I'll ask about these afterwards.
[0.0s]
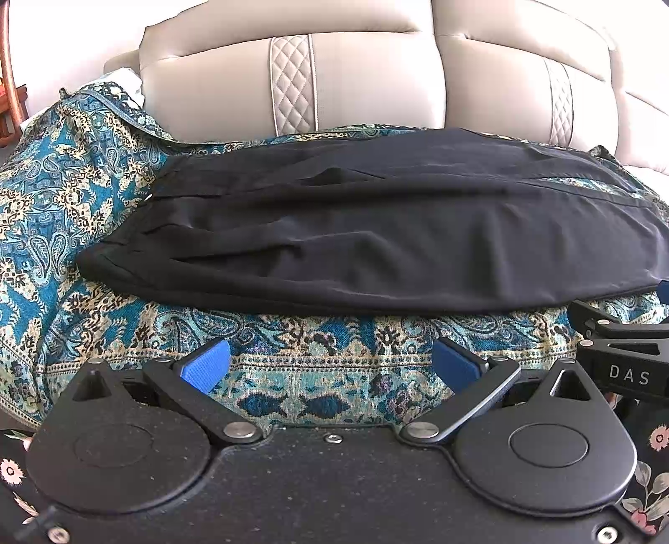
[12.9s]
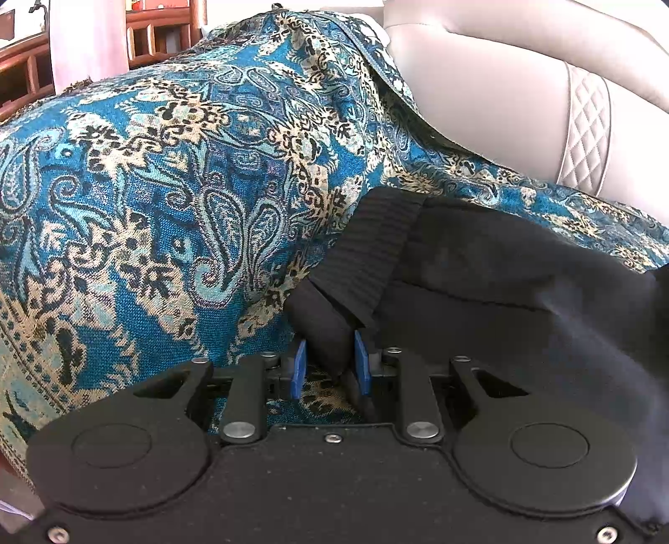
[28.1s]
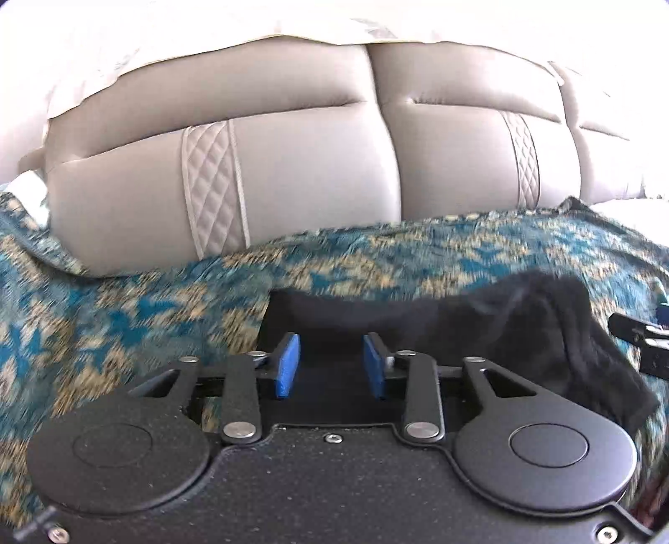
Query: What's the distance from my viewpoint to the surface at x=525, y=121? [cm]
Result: 60.6 cm
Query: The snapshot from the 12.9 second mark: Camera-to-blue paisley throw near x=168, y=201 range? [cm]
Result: 15.2 cm
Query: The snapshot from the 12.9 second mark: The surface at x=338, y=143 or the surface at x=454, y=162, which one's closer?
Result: the surface at x=338, y=143
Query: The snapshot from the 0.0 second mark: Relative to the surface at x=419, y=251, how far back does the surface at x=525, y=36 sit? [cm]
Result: 20.9 cm
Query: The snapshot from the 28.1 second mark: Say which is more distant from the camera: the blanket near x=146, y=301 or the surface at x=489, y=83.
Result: the surface at x=489, y=83
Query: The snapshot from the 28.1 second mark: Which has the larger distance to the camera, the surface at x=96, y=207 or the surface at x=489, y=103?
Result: the surface at x=489, y=103
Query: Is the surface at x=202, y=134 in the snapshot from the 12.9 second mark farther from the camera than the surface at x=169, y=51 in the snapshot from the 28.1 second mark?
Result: no
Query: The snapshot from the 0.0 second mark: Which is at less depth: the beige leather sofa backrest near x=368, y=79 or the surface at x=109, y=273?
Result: the surface at x=109, y=273
